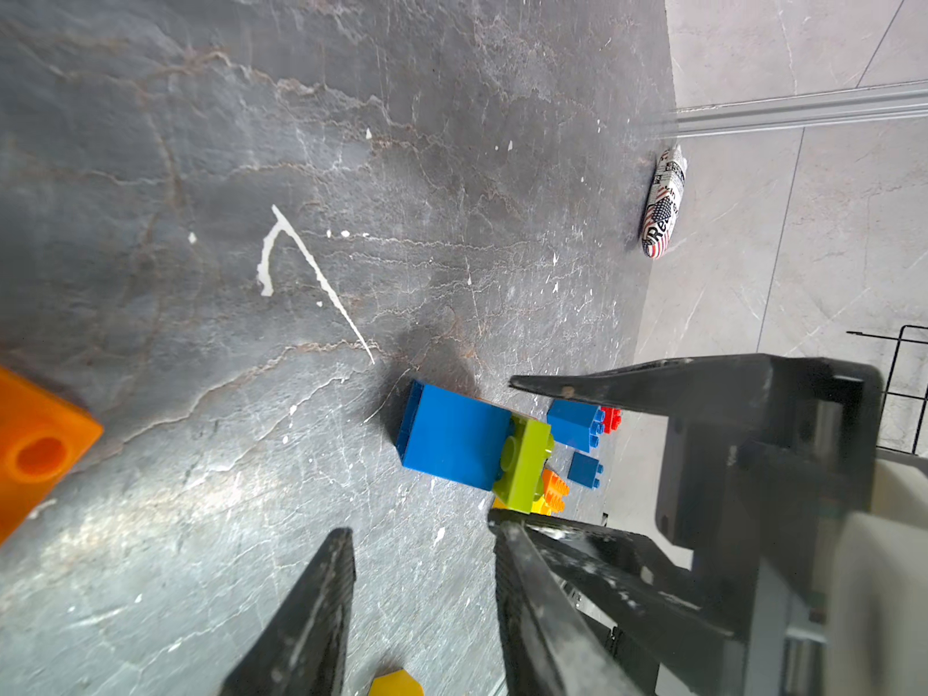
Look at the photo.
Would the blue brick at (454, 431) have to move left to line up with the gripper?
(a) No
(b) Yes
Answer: b
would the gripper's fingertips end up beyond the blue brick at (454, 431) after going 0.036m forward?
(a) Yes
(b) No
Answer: b
